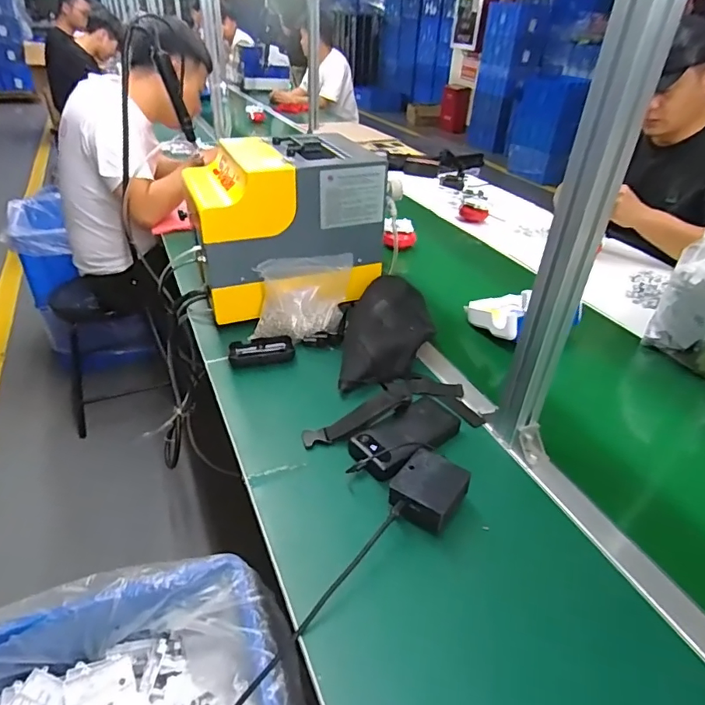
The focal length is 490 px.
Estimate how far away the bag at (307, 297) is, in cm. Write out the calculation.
Edge pixels: (255, 268), (352, 268)
Physical size ≈ 17.2 cm
Size in the image = 352 - 255 = 97 px
Depth = focal length × physical size / size in the image = 490 × 17.2 / 97 = 86.9 cm
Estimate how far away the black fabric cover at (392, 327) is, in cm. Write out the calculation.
Edge pixels: (410, 283), (341, 393)
Physical size ≈ 22.9 cm
Size in the image = √((410 - 341)² + (393 - 283)²) = 130 px
Depth = focal length × physical size / size in the image = 490 × 22.9 / 130 = 86.3 cm
